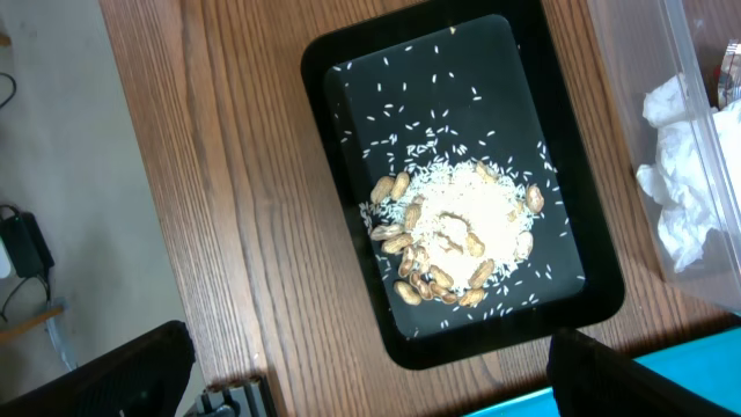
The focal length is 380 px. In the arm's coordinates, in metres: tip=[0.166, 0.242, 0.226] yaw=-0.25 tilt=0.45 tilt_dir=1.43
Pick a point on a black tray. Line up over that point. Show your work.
Black tray: pixel (580, 301)
Where the gripper would land: (383, 245)
Offset right in the image ≈ 0.165 m
Offset up in the image ≈ -0.045 m
Image right, in the arm's axes = (cos(yaw), sin(yaw)) = (cos(-0.25), sin(-0.25)) = (0.969, -0.247)
Image up, in the arm's axes = (-sin(yaw), cos(yaw)) = (0.247, 0.969)
Move = offset right * image right + offset up * image up = 0.165 * (0.969, -0.247) + (-0.045) * (0.247, 0.969) = (0.149, -0.084) m
New position = tip + move = (0.166, 0.242) + (0.149, -0.084) = (0.315, 0.158) m
Length of the move = sqrt(0.149^2 + (-0.084)^2) = 0.171 m
Already lined up (within 0.02 m)? 0.171 >= 0.02, so no
